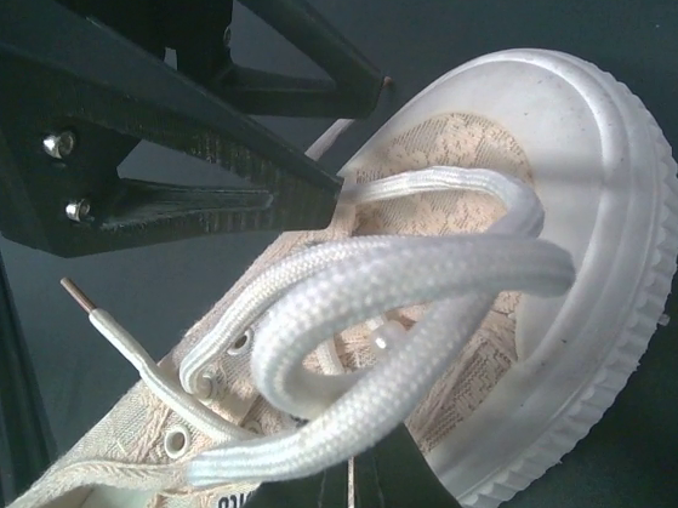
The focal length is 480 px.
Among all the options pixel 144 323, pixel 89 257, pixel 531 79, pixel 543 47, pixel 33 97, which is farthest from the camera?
pixel 89 257

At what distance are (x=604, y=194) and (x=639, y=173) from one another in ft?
0.03

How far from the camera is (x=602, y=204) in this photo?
0.327 ft

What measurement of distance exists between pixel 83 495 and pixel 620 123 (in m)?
0.20

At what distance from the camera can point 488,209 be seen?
11.9cm

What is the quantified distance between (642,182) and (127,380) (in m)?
0.25

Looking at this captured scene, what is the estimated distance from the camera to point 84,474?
13.2cm

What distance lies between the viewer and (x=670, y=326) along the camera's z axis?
12.4 centimetres

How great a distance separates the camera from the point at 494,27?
19.1cm

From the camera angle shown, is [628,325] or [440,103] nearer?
[628,325]

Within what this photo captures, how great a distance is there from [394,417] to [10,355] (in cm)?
37.1

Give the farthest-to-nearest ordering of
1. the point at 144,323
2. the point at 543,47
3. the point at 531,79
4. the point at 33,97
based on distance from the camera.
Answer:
the point at 144,323
the point at 543,47
the point at 531,79
the point at 33,97

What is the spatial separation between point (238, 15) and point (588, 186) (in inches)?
11.85

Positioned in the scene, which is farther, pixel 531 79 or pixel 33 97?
pixel 531 79

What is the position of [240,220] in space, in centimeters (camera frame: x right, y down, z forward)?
(-2.5, -0.9, 12.1)

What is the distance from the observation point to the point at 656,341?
125 mm

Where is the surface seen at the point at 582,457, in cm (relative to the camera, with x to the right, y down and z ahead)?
(6.4, 5.4, 12.5)

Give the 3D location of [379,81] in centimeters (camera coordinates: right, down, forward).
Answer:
(1.2, -5.3, 14.5)

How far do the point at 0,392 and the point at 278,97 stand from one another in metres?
0.31

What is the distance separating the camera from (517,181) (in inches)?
4.16

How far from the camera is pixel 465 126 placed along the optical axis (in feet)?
0.40

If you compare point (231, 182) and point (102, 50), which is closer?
point (102, 50)

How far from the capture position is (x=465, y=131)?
0.12m
